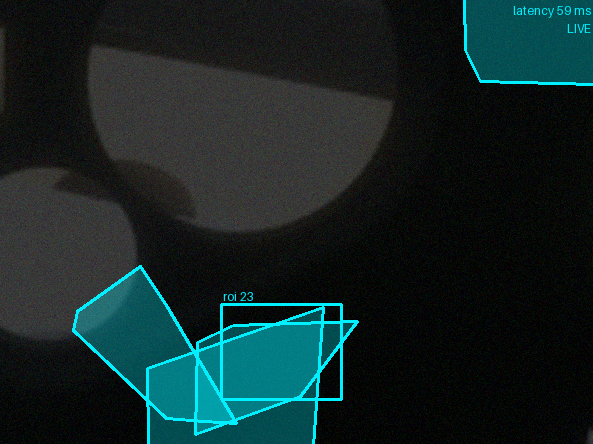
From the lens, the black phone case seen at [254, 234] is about nine centimetres away.
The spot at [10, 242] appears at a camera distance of twenty-four centimetres.
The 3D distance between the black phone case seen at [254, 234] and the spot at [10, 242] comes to seventeen centimetres.
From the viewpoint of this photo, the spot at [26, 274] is twenty-three centimetres away.
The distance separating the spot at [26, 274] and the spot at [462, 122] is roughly seventeen centimetres.
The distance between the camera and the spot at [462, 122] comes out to nine centimetres.
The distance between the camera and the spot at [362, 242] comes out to nine centimetres.
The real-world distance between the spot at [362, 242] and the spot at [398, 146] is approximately one centimetre.
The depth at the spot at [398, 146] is nine centimetres.
